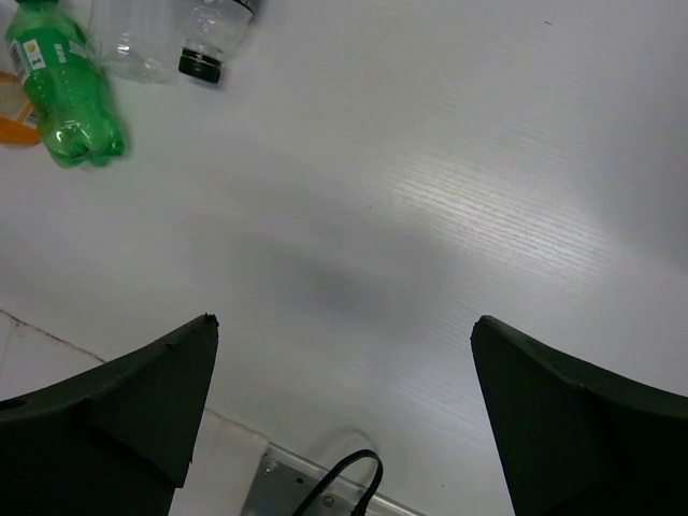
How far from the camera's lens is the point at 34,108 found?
34.3cm

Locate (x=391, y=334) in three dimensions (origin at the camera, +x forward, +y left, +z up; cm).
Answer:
(36.4, -3.4, -6.1)

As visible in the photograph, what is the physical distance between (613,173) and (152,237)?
0.395 metres

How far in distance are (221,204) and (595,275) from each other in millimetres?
317

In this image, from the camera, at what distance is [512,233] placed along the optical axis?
13.35 inches

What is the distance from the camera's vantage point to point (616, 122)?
31.8 cm

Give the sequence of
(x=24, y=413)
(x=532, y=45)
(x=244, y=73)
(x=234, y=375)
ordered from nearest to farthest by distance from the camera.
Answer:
(x=24, y=413)
(x=532, y=45)
(x=244, y=73)
(x=234, y=375)

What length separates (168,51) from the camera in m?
0.369

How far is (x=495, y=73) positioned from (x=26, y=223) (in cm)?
45.3

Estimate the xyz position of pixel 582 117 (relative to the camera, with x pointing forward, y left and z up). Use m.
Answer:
(0.322, -0.177, 0.112)

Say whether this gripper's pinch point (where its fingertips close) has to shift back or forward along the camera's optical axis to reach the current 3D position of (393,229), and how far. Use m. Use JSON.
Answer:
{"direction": "forward", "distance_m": 0.205}

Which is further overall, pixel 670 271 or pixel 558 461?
pixel 670 271

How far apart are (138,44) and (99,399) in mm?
394

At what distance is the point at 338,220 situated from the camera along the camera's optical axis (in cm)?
36.1

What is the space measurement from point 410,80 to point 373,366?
0.789 ft

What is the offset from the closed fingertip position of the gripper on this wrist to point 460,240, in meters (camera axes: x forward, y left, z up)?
(0.197, -0.092, 0.040)

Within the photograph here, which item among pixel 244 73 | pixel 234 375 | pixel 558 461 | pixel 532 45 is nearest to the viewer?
pixel 558 461

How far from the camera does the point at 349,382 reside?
37.4 centimetres

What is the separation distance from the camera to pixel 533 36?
1.053 ft

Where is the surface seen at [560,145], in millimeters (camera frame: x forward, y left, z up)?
(326, -162, 91)

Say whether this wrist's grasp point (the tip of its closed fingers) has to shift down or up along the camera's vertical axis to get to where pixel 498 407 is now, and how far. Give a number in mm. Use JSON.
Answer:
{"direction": "down", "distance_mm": 21}

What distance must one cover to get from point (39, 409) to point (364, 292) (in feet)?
0.983

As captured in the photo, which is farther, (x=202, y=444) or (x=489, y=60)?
(x=202, y=444)

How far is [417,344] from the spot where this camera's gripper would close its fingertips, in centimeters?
22.5

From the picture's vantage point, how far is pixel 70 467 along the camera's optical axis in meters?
0.070

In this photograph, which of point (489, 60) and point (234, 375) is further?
point (234, 375)

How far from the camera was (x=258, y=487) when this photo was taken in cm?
36.7
